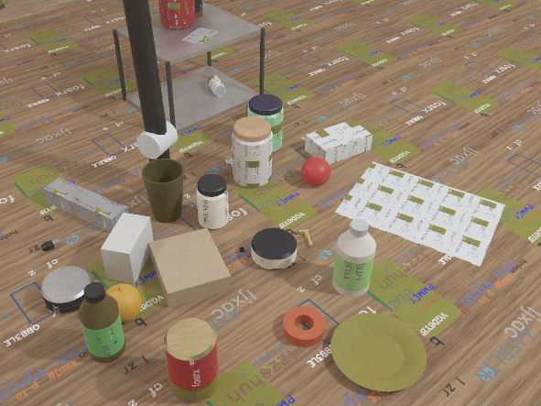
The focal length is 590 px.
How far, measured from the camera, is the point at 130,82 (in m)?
1.631

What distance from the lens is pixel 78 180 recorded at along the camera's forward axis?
128.6 cm

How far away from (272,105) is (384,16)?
91.6 centimetres

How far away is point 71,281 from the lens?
1.010m

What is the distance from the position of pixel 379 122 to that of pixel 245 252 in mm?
576

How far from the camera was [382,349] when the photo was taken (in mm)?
959

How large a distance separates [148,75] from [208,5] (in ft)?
1.877

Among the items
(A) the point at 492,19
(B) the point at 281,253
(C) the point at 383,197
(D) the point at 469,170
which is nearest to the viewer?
(B) the point at 281,253

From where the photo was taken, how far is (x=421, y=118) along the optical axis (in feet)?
4.981

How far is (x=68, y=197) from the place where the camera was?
1.180 meters

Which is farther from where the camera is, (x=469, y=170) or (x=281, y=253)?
(x=469, y=170)

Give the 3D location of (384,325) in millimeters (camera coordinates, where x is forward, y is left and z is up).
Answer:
(988, -187, -202)

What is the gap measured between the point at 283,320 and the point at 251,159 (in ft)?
1.245

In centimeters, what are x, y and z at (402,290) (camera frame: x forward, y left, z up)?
(106.4, -23.4, -15.4)

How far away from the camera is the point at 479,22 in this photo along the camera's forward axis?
6.601 ft

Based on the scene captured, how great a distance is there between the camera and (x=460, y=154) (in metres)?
1.398

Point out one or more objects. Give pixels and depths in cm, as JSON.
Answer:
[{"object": "can", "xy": [274, 248], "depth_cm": 108.6}, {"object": "jar", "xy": [177, 5], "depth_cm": 139.6}, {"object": "box", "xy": [189, 267], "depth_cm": 104.2}]

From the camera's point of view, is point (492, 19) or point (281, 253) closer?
point (281, 253)
